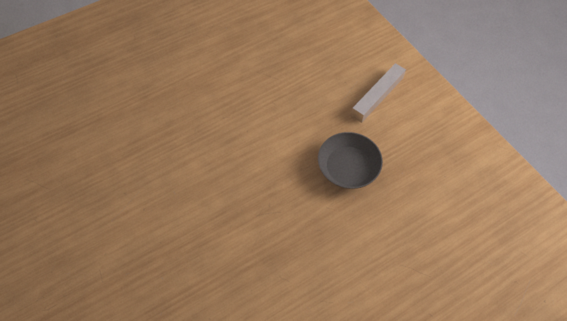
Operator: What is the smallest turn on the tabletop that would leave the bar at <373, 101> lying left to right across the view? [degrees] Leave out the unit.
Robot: 50
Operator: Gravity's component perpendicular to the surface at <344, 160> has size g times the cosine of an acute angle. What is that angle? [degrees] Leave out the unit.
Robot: 0
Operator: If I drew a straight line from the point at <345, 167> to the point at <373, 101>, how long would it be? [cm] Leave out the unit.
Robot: 11.4
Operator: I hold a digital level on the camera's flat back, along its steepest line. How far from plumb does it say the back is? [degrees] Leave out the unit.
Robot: 60
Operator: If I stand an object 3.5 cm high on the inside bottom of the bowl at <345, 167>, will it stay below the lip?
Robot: no
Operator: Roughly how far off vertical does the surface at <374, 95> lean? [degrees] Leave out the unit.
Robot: 90
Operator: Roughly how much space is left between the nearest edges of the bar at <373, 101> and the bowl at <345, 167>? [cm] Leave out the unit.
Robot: 3.6
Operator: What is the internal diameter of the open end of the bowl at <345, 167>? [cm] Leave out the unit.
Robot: 8.6
